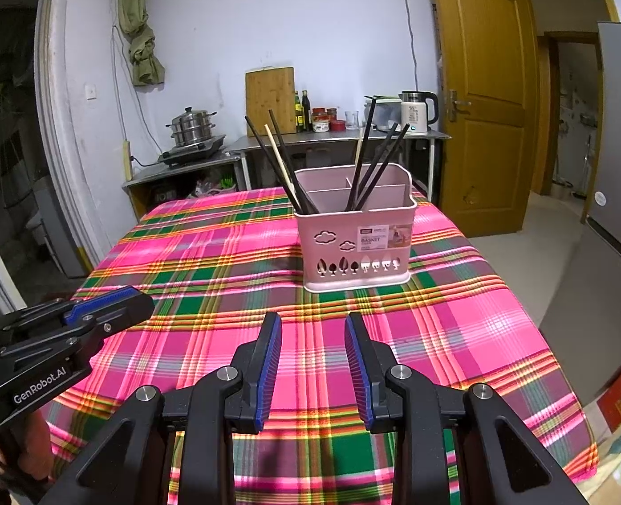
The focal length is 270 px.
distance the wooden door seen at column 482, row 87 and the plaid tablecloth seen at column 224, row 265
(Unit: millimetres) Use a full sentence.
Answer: In the real scene, the wooden door seen at column 482, row 87 and the plaid tablecloth seen at column 224, row 265 are separated by 1688 millimetres, point to point.
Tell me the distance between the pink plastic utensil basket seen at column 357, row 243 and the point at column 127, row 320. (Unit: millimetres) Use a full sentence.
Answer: A straight line from the pink plastic utensil basket seen at column 357, row 243 to the point at column 127, row 320 would be 262 millimetres long.
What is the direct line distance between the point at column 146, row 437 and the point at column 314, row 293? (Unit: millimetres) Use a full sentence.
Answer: The distance from the point at column 146, row 437 to the point at column 314, row 293 is 316 millimetres.
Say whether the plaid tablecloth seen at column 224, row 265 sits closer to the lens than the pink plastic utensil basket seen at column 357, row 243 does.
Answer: No.
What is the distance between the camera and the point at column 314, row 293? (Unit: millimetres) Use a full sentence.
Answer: Measured from the camera, the point at column 314, row 293 is 362 millimetres away.
